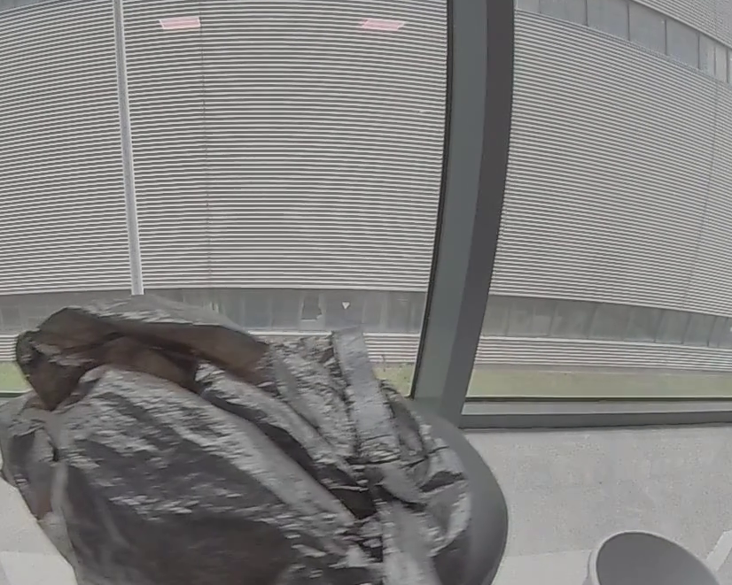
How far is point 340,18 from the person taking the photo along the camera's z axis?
2.744ft

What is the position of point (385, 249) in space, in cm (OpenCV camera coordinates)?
(3.4, -7.1, 80.0)

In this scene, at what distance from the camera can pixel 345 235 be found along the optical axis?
2.546 feet

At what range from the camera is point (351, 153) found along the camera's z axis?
2.593 ft

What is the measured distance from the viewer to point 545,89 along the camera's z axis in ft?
2.771

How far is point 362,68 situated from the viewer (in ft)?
2.605

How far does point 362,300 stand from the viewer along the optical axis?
74.1 centimetres

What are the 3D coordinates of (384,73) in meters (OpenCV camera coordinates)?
(0.049, -0.384, 0.822)

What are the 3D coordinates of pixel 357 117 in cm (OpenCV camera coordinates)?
(-0.3, -29.7, 80.2)

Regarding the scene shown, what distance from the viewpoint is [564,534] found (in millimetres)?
555

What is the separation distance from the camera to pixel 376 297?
76.1 centimetres

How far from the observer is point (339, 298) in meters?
0.720
